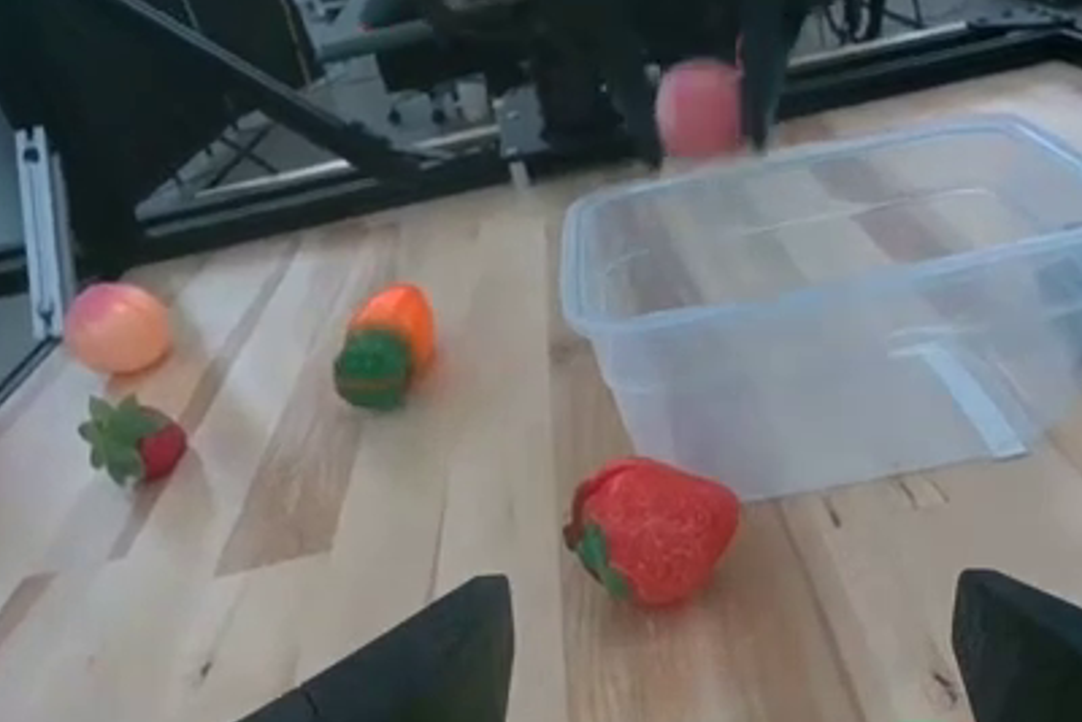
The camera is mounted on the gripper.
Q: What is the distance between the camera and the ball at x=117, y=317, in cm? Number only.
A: 48.2
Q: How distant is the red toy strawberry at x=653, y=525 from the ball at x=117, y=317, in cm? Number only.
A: 38.5
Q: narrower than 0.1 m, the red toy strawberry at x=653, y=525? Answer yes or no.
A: Yes.
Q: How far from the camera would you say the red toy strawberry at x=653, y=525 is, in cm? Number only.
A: 25.4
